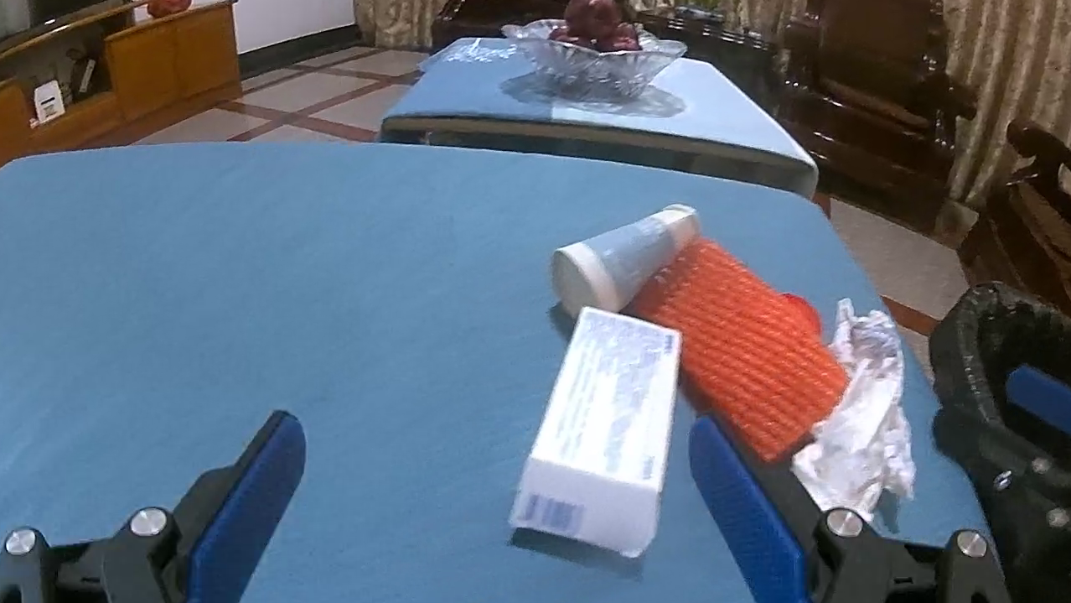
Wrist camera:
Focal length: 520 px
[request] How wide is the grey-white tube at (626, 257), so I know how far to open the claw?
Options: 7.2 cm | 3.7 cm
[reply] 3.7 cm
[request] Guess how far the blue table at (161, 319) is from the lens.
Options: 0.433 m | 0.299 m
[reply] 0.299 m
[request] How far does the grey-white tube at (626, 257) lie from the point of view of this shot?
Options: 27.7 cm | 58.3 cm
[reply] 27.7 cm
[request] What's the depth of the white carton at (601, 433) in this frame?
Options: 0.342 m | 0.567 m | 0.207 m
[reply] 0.207 m
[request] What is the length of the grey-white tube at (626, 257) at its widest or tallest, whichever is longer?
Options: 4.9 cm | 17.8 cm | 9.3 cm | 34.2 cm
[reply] 9.3 cm
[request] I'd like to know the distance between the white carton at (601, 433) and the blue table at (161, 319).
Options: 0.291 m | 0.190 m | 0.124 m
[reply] 0.291 m
